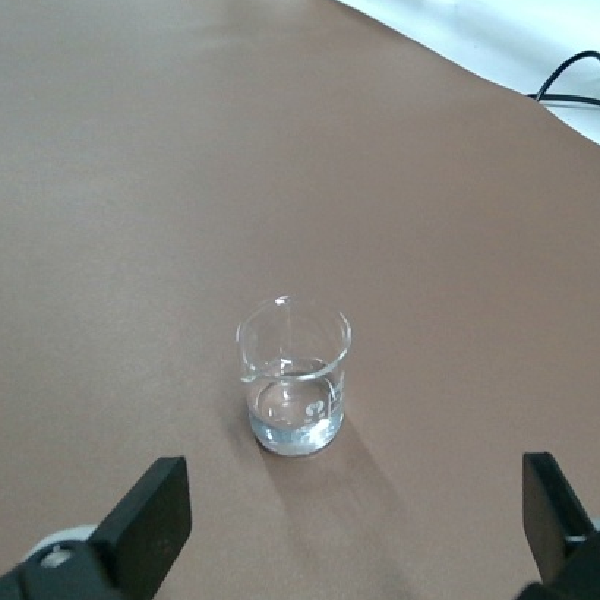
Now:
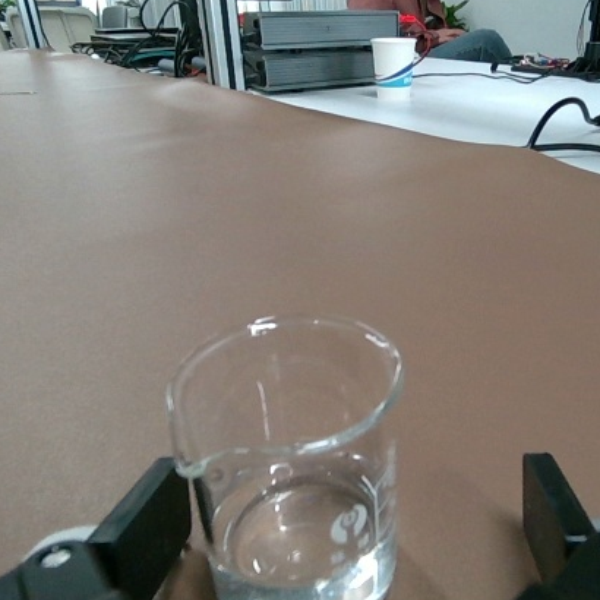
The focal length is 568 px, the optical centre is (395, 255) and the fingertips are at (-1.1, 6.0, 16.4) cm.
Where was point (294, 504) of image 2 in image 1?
[293, 387]
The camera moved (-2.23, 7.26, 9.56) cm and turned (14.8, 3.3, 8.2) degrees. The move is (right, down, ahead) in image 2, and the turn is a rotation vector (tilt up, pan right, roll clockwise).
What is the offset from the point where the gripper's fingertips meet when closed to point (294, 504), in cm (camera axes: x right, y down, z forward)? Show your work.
Match in image 1: (293, 387)
Lens distortion: small
Without the rotation = (293, 387) rotated by (-14.8, -3.3, -8.2) degrees = (280, 576)
Parallax in y = 576 - 504 = 72 px
Pixels from centre = 576 - 255 = 321 px
Depth = (focal length * move down - pixels from centre * move ahead) / parallax = (568 * 7.26 - 321 * 9.56) / 72 = (4123.68 - 3068.76) / 72 = 1054.92 / 72 = 14.7 cm
Right of the camera = (x - centre x) * depth / focal length = (294 - 395) * 14.7 / 568 = -2.6 cm
Down from the camera = (y - centre y) * depth / focal length = (504 - 255) * 14.7 / 568 = 6.4 cm
Offset = (right, down, depth) - fingertips = (-2.6, 6.4, 14.7) - (-1.1, 6.0, 16.4) = (-1.5, 0.4, -1.7) cm
Between the fingers? yes
